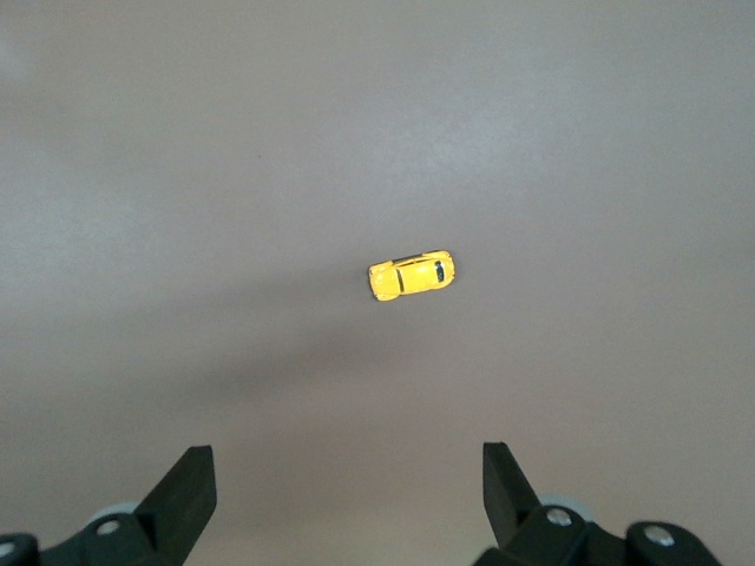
which direction should the robot hand go, and how much, to face the yellow car straight on
Use inches. Just the number. Count right and up as positive.
=> [2.8, 1.2]
Tell me how far into the scene the yellow car sits, measured from the camera. Use inches. Just the number.
=> 22.0
